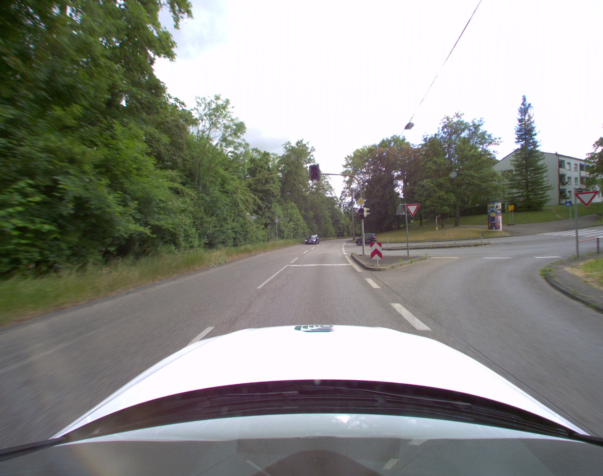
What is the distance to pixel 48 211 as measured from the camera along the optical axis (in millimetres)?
5950

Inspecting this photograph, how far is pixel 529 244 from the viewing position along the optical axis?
18.3 m

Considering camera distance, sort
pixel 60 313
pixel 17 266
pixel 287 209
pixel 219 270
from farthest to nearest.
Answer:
pixel 287 209 → pixel 219 270 → pixel 17 266 → pixel 60 313

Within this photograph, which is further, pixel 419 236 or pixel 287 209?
pixel 287 209

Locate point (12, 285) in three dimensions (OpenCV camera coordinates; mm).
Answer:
(-5595, 907, 4897)

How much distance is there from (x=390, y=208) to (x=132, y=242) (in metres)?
43.2

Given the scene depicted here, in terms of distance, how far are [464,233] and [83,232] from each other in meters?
36.4

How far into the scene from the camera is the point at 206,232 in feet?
45.7

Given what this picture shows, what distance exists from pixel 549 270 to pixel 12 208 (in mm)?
16842

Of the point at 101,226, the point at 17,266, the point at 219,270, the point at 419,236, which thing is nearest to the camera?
the point at 17,266

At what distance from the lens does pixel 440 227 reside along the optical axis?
38.5 metres

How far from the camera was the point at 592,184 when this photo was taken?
40.7 metres

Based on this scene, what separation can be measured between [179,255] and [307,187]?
1573 inches

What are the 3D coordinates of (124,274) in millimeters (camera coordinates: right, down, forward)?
(-4949, 1015, 6938)

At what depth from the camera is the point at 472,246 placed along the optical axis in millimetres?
19894

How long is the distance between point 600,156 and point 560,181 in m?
5.96

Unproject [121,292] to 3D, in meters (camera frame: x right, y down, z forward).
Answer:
(-4.74, 1.42, 6.55)

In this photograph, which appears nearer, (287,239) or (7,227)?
(7,227)

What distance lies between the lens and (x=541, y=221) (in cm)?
3144

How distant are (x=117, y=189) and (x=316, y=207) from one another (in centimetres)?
4824

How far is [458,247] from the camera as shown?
1993 centimetres

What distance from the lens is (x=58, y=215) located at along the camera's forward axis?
19.9ft

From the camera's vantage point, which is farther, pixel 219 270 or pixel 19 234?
pixel 219 270
